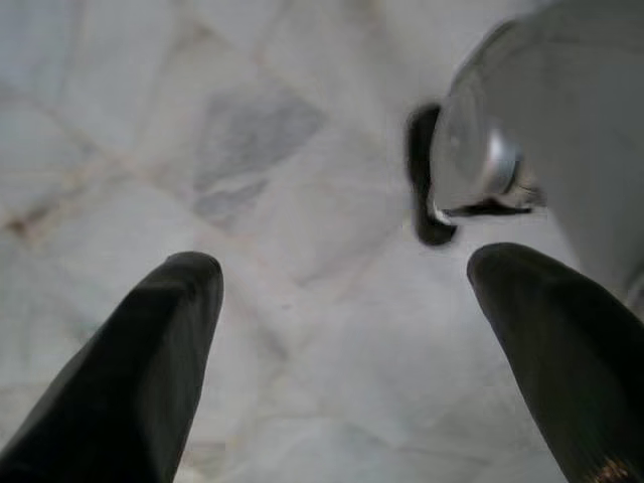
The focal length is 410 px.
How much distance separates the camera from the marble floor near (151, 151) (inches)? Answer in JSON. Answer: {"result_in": 25.4}
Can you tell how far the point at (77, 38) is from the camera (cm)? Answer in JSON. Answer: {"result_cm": 62.3}
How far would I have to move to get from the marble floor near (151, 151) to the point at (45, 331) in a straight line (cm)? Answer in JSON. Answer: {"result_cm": 47.6}
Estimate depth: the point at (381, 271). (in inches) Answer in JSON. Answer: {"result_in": 24.9}
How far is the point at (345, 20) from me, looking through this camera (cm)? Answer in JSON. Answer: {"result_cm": 54.4}
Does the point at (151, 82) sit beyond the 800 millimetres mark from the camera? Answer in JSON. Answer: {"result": false}
